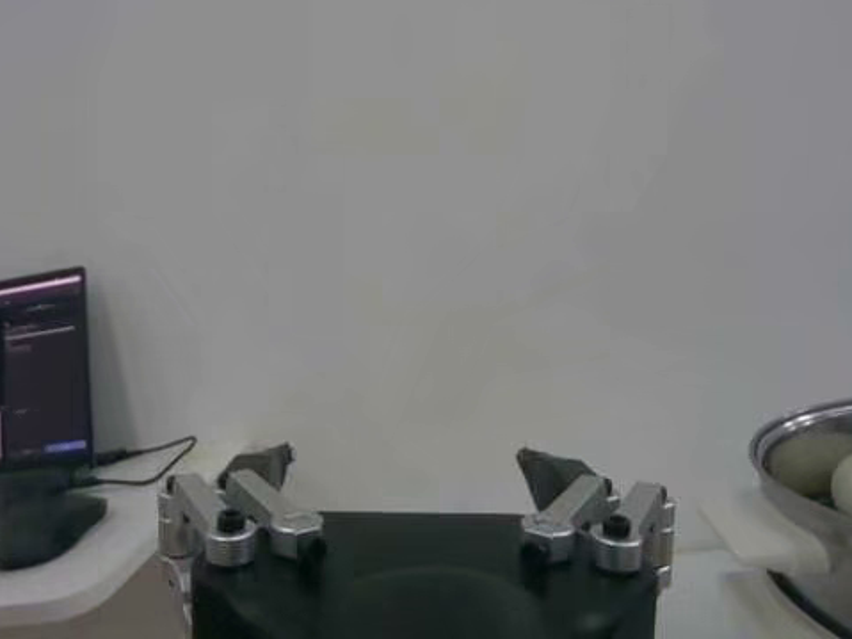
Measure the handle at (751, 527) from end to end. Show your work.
Actual size ≈ 7.0 cm
Opposite edges: (716, 499), (809, 573)
Size in the image = √((809 − 716)² + (573 − 499)²) = 119 px
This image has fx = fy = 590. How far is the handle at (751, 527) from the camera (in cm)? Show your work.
Distance = focal length × actual size / size in the image = 590 × 7.0 / 119 = 34.7 cm
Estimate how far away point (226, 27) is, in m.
0.722
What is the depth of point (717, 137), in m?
0.657
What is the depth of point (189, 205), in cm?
74.0
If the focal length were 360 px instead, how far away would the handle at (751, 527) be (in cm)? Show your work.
Distance = focal length × actual size / size in the image = 360 × 7.0 / 119 = 21.2 cm
